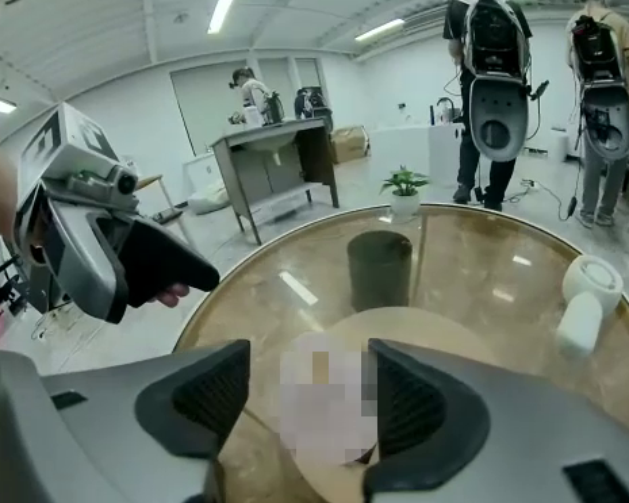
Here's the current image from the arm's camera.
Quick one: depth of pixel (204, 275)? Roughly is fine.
0.2 m
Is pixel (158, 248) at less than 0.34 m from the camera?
Yes
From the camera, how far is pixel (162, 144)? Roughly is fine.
3.0 m
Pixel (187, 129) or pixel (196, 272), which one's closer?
Pixel (196, 272)
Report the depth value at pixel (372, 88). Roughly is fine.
4.7 m
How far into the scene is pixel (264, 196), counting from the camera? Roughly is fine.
1.8 m
